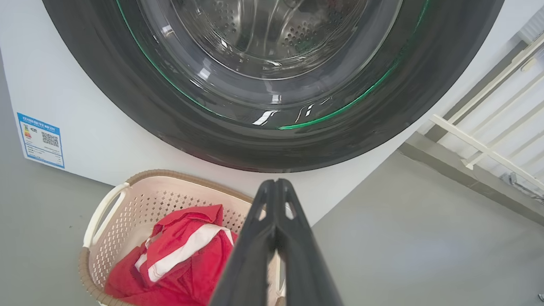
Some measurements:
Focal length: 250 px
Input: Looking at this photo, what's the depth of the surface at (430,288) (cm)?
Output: approximately 83.4cm
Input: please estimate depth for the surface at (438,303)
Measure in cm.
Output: approximately 79.9cm
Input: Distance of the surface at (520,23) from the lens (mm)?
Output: approximately 282mm
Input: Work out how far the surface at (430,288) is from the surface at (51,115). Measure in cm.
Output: approximately 114.5cm
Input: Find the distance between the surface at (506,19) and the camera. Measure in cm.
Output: approximately 28.6cm
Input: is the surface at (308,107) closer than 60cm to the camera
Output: yes
